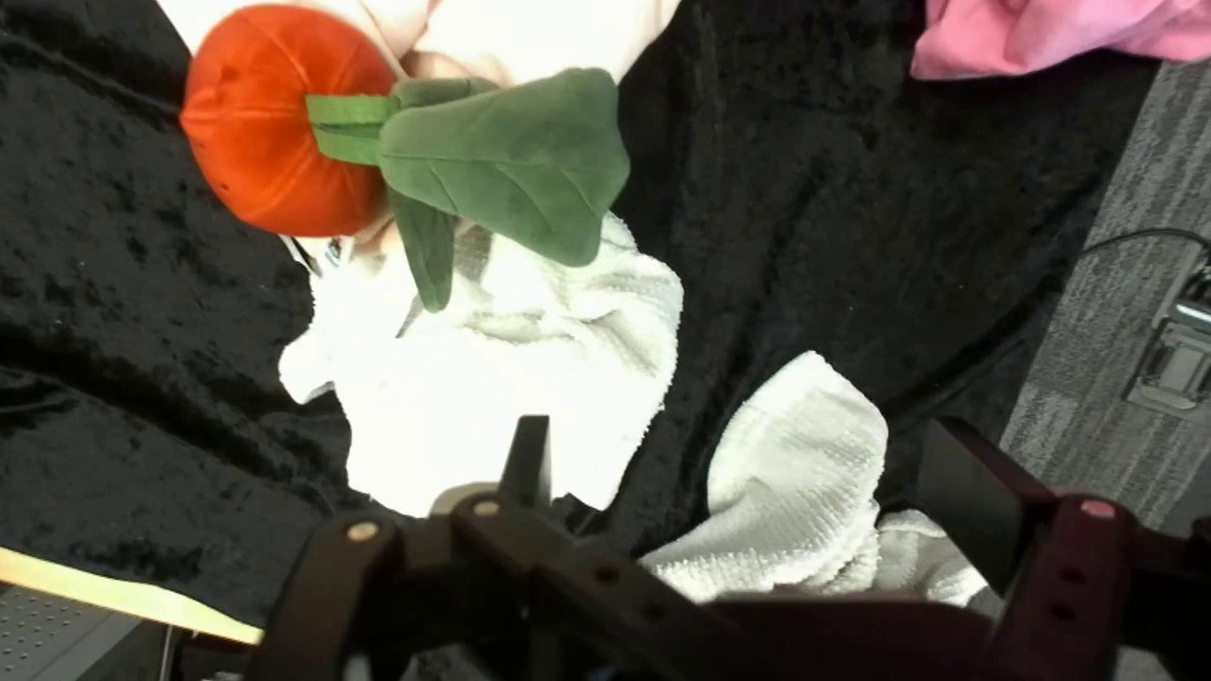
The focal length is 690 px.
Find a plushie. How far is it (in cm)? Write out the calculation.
Location: (329, 143)
Edges: (181, 120), (607, 209)
Size in the image = √((607 - 181)² + (209 - 120)²) = 435 px
Actual size ≈ 15.2 cm
Distance = focal length · actual size / size in the image = 690 · 15.2 / 435 = 24.1 cm
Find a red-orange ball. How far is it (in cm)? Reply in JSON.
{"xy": [284, 53], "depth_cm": 23.5}
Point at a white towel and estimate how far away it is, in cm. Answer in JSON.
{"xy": [792, 535], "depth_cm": 31.3}
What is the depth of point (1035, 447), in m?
1.295
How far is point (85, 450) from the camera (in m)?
0.390
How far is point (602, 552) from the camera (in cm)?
9.5
